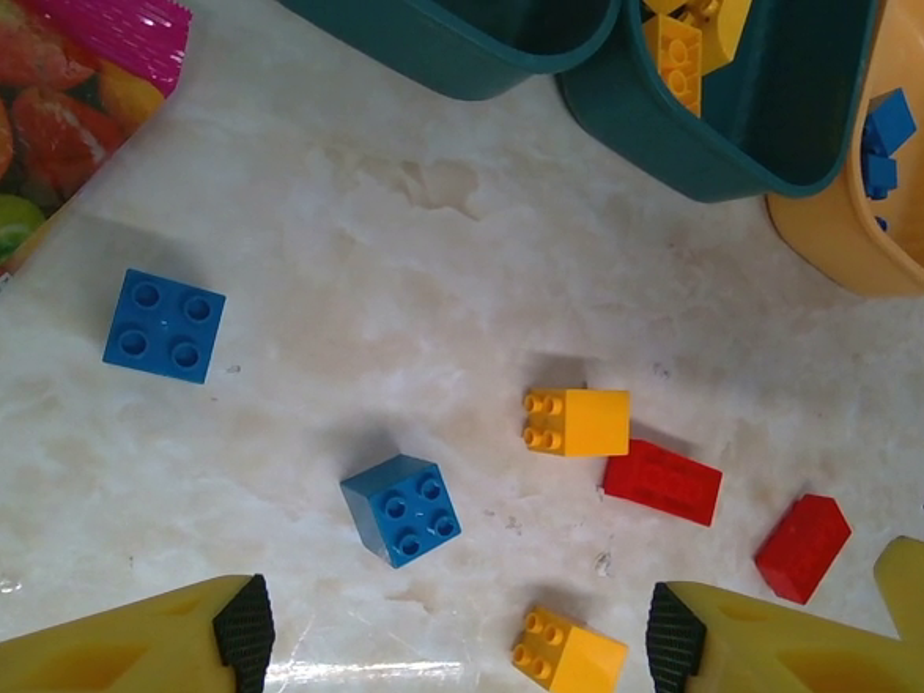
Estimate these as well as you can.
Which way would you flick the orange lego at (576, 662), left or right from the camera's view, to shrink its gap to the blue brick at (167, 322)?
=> left
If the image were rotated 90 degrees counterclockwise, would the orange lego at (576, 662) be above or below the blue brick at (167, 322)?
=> above
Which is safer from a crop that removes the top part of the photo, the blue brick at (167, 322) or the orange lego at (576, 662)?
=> the orange lego
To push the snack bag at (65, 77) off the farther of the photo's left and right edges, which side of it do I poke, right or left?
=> left
